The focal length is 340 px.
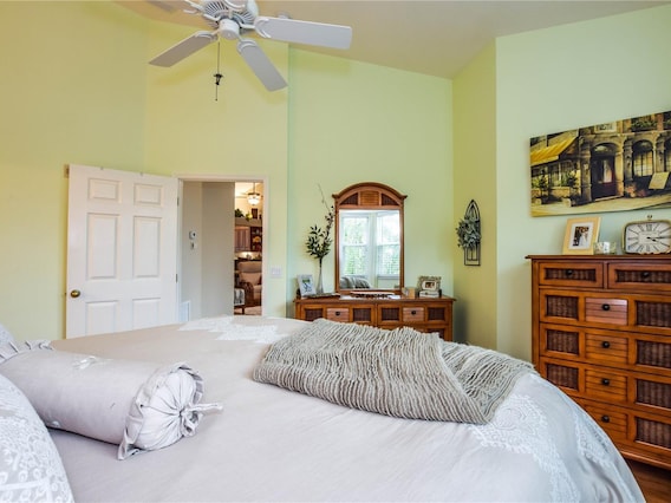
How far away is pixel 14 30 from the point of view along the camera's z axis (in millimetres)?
2582

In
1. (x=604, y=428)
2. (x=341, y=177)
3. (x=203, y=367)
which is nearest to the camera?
(x=203, y=367)

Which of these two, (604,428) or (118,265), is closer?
(604,428)

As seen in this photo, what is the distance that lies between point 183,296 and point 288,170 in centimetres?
192

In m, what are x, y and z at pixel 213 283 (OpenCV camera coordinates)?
(-1.62, 0.43, 4.59)

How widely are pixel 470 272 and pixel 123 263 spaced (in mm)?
3093

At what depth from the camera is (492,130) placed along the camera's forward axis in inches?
109

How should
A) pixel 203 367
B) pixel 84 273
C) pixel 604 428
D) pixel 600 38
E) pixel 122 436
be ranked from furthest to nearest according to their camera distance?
pixel 84 273
pixel 600 38
pixel 604 428
pixel 203 367
pixel 122 436

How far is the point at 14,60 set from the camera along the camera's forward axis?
2.58 meters

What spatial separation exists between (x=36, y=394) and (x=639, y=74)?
3395 mm

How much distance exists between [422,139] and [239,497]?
351 centimetres

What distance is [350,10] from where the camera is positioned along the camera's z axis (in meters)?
2.69

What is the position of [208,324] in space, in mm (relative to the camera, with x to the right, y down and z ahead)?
(-676, 390, 1850)

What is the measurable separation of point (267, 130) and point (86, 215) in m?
1.68

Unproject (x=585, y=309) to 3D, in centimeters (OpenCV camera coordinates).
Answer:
(151, 35, 198)

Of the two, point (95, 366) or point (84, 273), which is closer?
point (95, 366)

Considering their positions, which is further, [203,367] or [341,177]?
[341,177]

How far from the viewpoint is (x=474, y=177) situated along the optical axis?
10.1ft

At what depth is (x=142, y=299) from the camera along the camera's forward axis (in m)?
3.07

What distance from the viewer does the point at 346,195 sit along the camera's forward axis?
3.40 meters

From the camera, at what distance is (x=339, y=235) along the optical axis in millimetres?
3398

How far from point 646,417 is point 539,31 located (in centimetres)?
271

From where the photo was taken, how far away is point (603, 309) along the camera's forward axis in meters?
1.92
